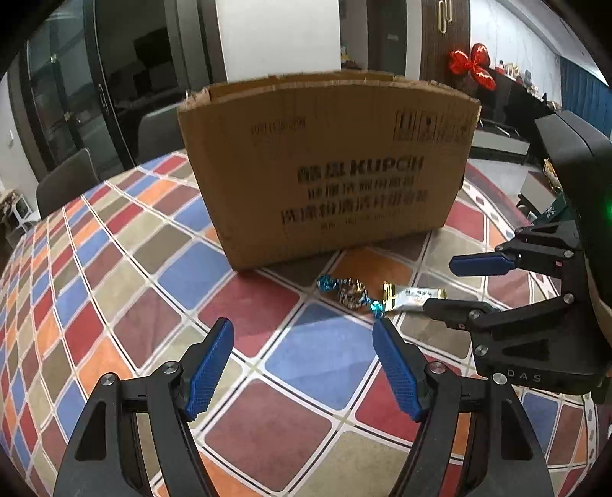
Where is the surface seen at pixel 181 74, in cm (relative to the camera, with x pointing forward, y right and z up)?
(92.3, -71.6, 109.6)

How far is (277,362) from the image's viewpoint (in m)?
0.16

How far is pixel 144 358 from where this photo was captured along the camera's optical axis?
6.32 inches

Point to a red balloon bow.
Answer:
[472, 63]

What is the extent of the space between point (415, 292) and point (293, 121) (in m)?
0.16

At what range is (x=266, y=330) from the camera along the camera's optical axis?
6.97 inches

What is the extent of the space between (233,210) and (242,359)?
0.11 metres

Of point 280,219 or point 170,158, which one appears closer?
point 280,219

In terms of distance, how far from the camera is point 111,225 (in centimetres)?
29.6

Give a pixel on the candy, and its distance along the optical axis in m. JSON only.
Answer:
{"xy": [350, 293], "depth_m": 0.176}

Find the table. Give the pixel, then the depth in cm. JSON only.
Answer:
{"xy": [115, 268], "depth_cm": 23.2}

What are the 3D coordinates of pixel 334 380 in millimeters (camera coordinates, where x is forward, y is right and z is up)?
(150, 22, -85)

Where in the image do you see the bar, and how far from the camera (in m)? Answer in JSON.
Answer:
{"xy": [415, 296], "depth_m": 0.175}

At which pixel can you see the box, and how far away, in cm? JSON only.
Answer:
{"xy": [325, 168], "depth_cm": 14.8}

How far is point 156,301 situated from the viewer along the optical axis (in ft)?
0.65

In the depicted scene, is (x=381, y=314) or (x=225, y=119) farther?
(x=381, y=314)

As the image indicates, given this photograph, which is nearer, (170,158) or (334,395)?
(334,395)

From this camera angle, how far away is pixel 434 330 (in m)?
0.17

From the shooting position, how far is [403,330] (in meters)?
0.17

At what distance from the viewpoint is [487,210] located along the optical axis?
0.843 ft

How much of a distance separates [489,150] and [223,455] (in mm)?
3042

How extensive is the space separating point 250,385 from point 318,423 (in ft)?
0.18
